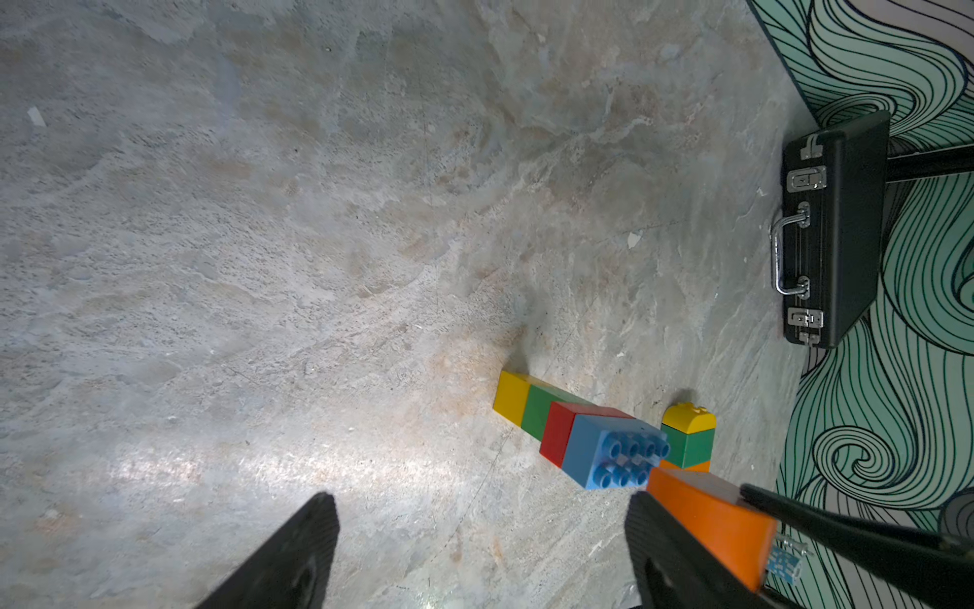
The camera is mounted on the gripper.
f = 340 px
How long is a straight line from the fingertips to the oblong blue brick at column 615, row 454, in m? Answer in JSON.
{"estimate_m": 0.11}
For alignment with the tower at column 568, row 427, is a rightward move of the end effector required? Answer in JSON.
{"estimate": true}
Would moving the gripper 0.04m in its pointing direction leave it still before the tower at column 568, row 427? Answer in JSON.
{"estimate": true}
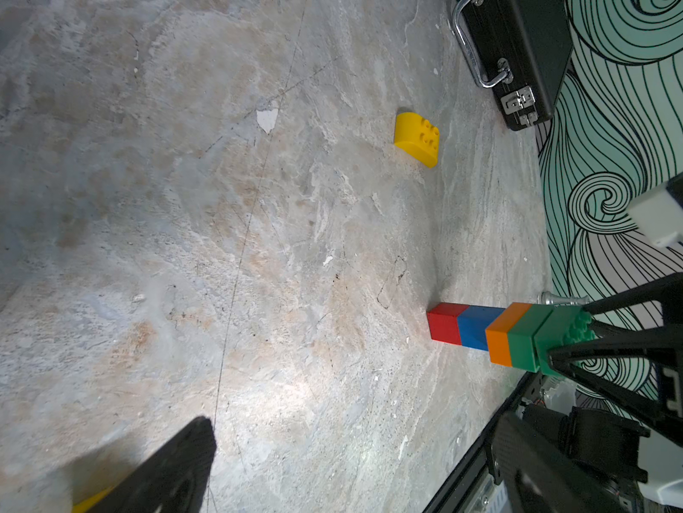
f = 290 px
How long is a straight line from the fingertips to the round-topped brick, in m? Answer in JSON.
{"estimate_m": 0.28}
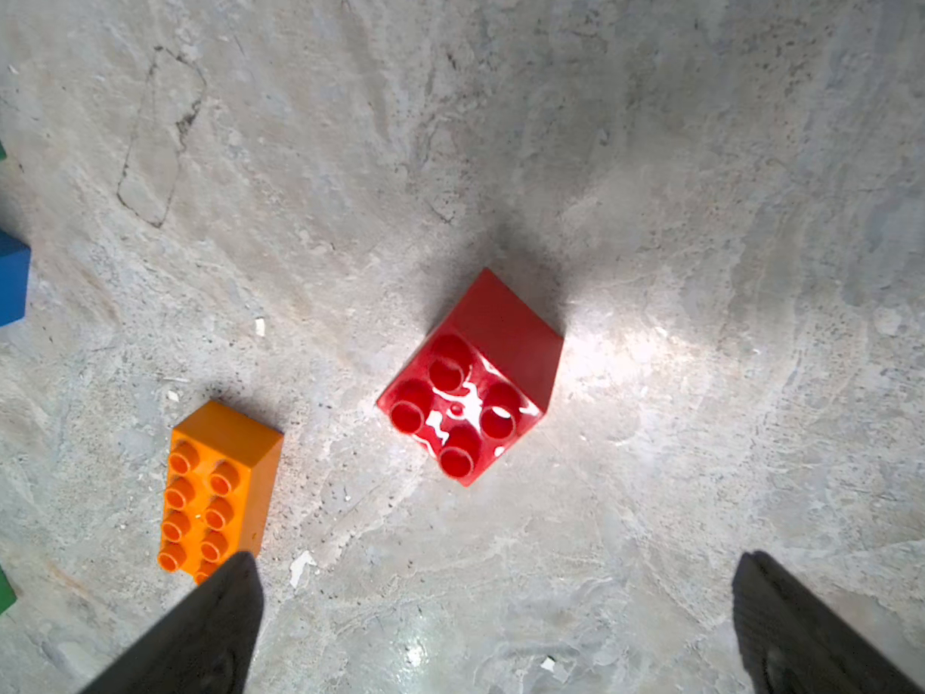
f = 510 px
How long is a straight line from the fingertips to the red square brick at column 471, row 387, in m? Answer in JSON.
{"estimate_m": 0.04}
